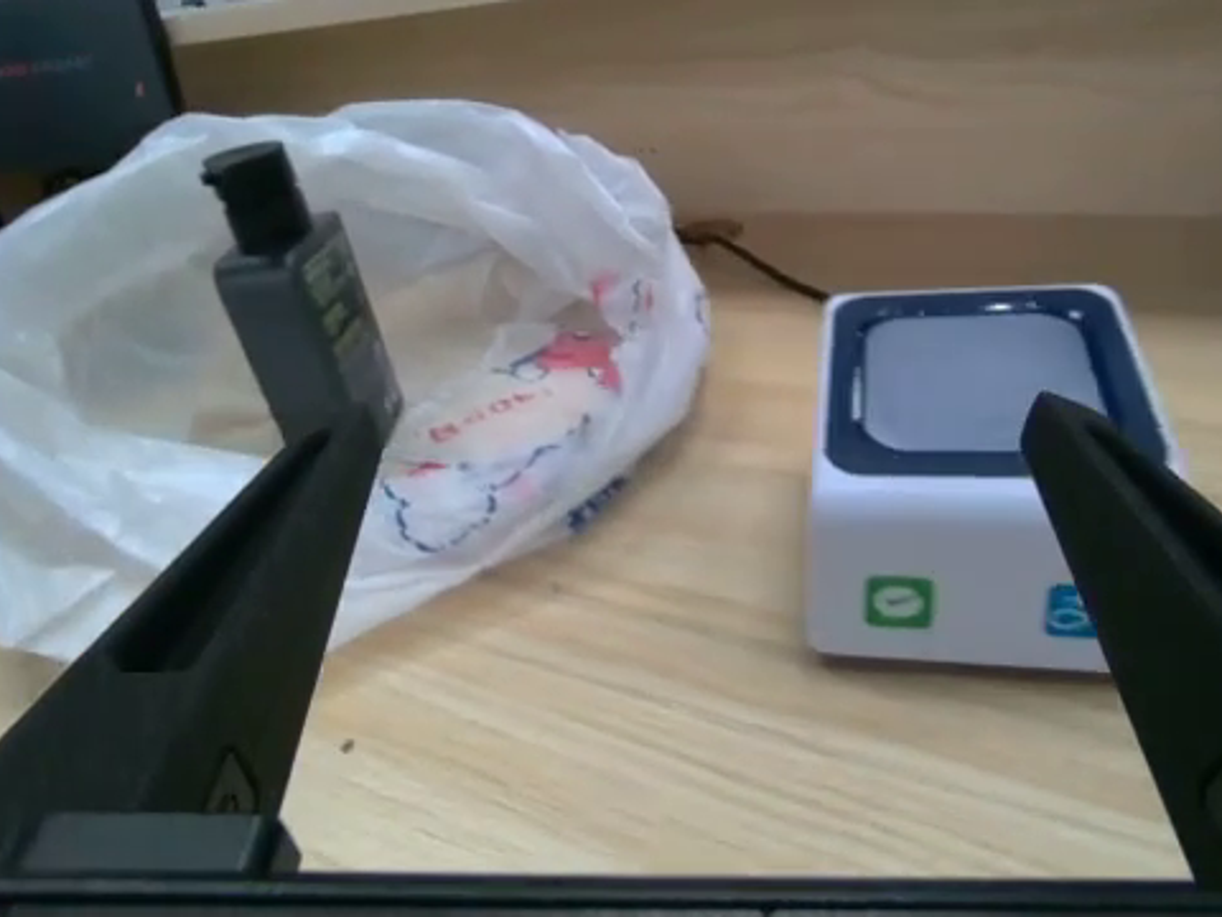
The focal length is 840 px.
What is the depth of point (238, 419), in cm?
41.8
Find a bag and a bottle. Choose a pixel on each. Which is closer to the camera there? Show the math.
Bag: pixel (533, 284), depth: about 46.5 cm
Bottle: pixel (288, 284), depth: about 32.5 cm
Comparison: 32.5 < 46.5
Closer: bottle
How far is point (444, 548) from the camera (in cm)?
28.1
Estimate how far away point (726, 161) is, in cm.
56.8
